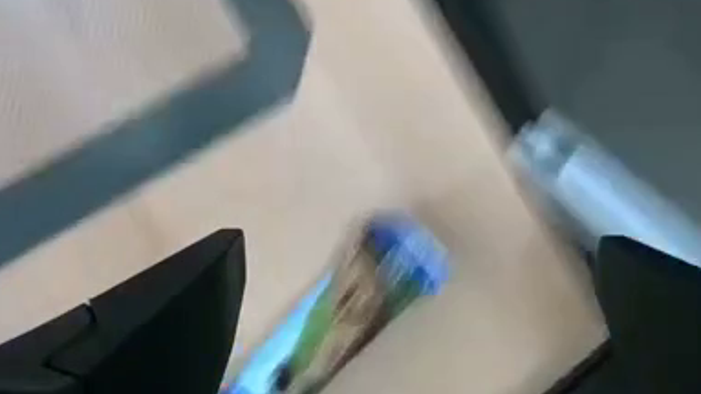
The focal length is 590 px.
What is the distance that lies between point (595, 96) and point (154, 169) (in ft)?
0.716

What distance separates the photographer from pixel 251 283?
10.24 inches

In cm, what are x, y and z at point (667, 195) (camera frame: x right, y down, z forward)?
(17.3, -0.1, 31.4)

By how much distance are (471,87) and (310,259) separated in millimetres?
112

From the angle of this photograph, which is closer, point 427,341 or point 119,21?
point 119,21

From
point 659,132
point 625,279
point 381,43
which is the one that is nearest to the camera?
point 625,279

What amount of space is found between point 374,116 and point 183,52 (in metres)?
0.087

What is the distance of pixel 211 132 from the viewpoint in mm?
253

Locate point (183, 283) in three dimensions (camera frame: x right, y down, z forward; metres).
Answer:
(-0.023, 0.012, 0.083)

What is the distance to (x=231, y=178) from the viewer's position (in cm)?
25.6

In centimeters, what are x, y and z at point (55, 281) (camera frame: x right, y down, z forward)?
(-11.6, 3.3, 24.1)

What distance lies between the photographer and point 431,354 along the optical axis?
0.283 metres

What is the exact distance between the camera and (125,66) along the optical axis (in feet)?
0.798

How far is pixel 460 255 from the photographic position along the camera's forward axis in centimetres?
28.4

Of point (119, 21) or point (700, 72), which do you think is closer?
point (119, 21)

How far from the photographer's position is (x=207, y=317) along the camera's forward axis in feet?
0.293

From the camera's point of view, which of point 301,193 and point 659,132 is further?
point 659,132

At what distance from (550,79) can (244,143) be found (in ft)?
0.507

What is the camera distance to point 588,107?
0.298 meters

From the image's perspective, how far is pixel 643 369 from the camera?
91mm

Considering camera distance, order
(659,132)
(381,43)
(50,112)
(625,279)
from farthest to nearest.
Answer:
(659,132), (381,43), (50,112), (625,279)

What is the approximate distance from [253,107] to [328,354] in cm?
11.2

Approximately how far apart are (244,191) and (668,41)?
244mm
